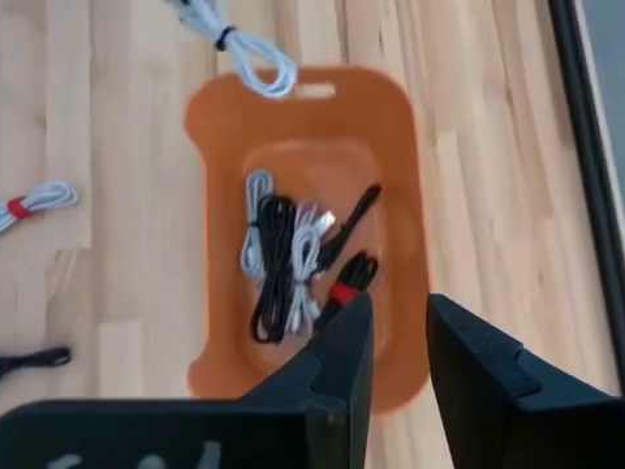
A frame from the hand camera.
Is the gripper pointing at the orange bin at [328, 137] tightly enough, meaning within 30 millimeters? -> nope
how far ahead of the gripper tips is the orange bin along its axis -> 359 millimeters
